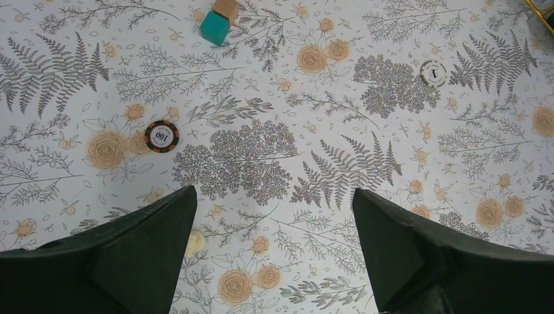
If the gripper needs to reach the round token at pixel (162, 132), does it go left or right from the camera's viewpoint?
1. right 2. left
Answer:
2. left
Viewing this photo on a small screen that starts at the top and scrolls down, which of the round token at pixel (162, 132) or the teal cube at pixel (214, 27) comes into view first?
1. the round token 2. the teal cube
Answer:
2. the teal cube
